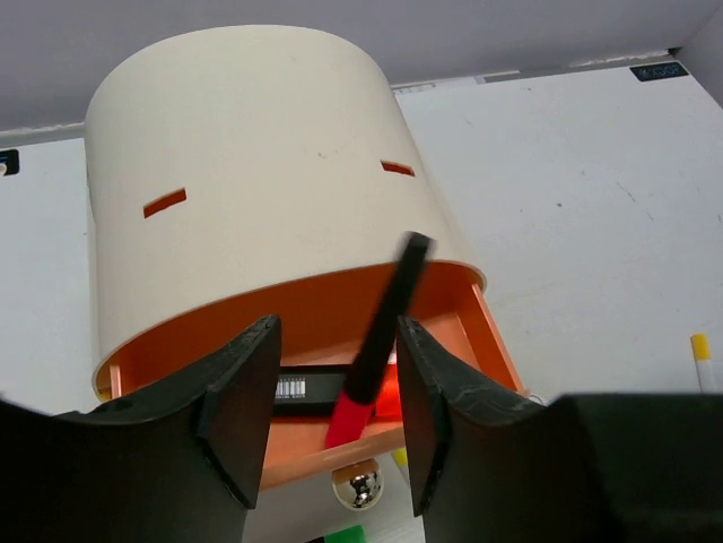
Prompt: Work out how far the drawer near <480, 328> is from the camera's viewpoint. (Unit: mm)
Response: 248 mm

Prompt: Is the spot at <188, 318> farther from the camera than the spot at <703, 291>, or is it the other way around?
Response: The spot at <703, 291>

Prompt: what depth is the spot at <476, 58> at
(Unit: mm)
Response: 641 mm

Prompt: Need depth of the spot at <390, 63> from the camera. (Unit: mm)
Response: 599 mm

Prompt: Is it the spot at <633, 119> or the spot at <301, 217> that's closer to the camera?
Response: The spot at <301, 217>

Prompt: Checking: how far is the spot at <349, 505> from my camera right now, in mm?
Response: 188 mm

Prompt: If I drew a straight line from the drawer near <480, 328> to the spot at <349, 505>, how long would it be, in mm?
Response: 117 mm

